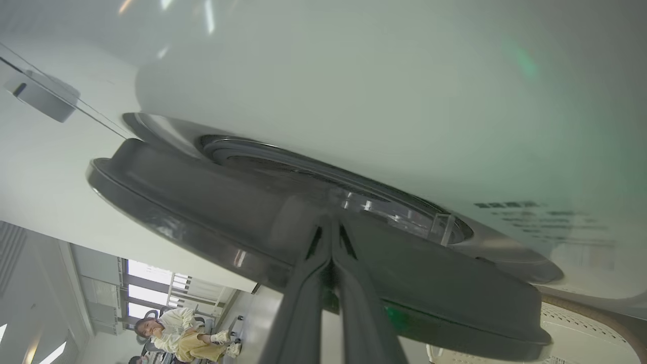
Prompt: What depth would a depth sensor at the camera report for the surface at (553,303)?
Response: 346 millimeters

